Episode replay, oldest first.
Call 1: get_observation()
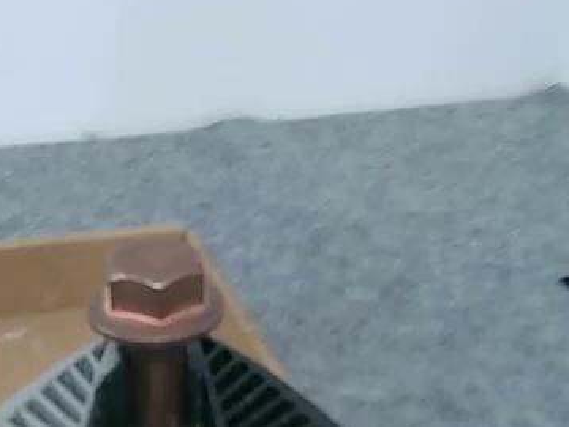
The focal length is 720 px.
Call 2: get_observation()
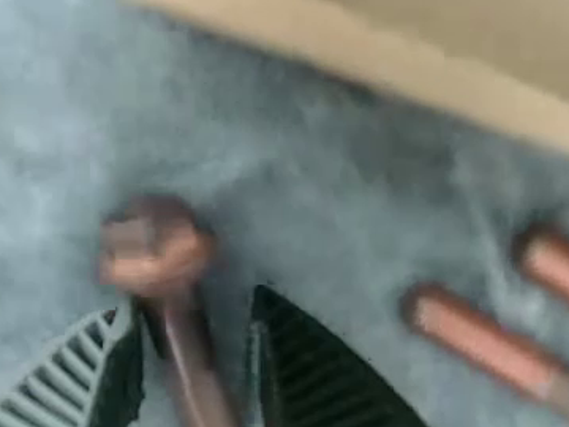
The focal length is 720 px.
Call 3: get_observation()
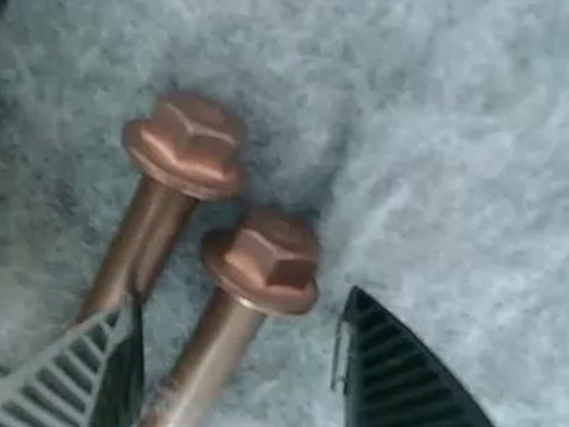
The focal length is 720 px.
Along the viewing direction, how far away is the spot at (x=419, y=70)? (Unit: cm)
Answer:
~13.4 centimeters.
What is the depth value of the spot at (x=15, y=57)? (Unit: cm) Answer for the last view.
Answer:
~13.0 centimeters.
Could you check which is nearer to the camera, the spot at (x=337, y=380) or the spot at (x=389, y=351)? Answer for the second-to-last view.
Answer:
The spot at (x=337, y=380).
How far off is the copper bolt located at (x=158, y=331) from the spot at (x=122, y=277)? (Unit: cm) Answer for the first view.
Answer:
~1.0 centimeters.
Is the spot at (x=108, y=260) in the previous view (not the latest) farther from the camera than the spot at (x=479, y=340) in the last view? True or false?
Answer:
False.
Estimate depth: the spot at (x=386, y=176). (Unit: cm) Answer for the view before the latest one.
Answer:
~13.7 centimeters.
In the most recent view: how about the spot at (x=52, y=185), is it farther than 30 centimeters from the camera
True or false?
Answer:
False.
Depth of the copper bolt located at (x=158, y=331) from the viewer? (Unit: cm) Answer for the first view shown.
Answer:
~10.6 centimeters.
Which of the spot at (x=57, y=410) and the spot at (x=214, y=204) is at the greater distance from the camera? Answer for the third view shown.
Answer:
The spot at (x=214, y=204).
